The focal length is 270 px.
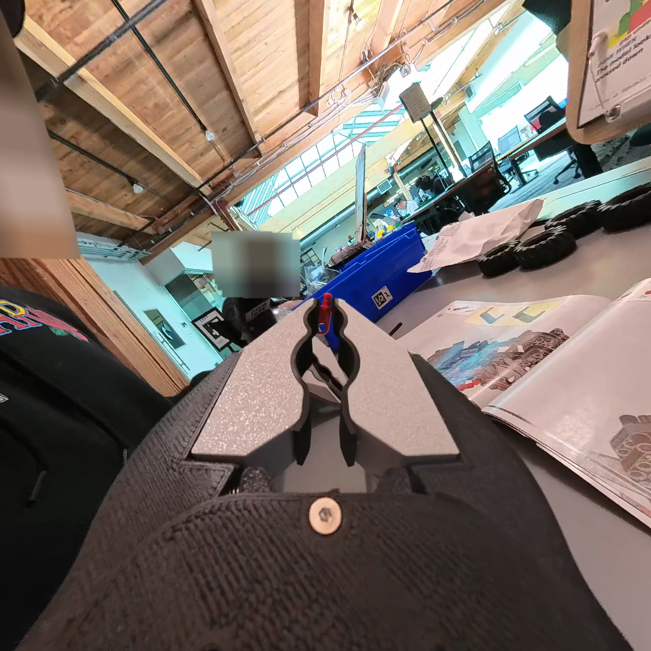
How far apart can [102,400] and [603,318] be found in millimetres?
382

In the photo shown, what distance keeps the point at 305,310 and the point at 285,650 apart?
96mm

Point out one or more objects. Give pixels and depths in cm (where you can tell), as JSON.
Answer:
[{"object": "red pin", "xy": [324, 315]}, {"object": "blue bin", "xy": [373, 278], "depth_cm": 51.7}]

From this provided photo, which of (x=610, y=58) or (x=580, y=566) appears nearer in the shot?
(x=580, y=566)

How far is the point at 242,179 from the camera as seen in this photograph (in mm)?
4906

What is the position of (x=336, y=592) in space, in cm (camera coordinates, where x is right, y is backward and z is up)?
(0.2, -4.1, -4.0)

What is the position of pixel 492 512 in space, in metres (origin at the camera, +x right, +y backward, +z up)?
(0.033, -0.054, -0.037)

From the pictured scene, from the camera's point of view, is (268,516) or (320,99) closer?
(268,516)

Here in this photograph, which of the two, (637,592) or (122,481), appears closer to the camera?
(122,481)

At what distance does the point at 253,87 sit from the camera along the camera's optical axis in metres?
3.799

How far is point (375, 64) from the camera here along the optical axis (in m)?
4.764

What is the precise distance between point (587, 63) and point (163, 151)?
4.316m

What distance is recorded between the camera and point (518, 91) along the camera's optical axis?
4.656 meters

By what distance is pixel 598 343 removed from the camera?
0.152 metres

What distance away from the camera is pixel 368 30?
415.5cm

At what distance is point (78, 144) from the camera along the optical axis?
299.9 centimetres

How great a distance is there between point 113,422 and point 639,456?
33.7 cm

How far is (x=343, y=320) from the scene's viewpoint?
114 millimetres
